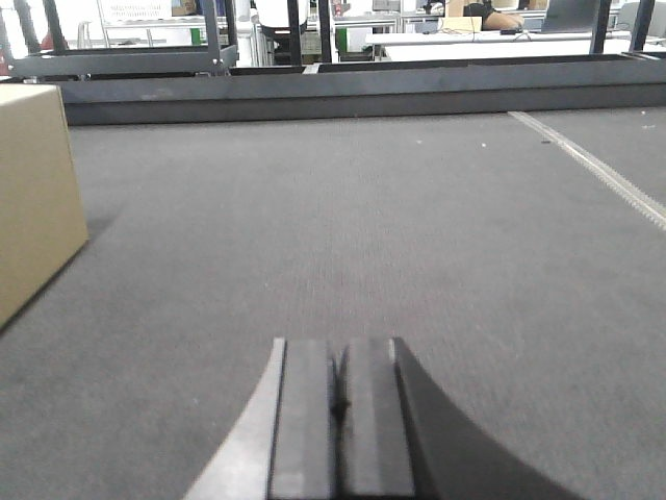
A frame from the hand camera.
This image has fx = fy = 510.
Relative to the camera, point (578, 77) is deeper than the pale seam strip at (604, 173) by 10.6 inches.
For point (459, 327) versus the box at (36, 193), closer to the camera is point (459, 327).
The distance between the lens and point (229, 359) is 13.6 inches.
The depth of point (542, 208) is 21.6 inches.
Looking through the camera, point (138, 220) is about 22.4 inches away.
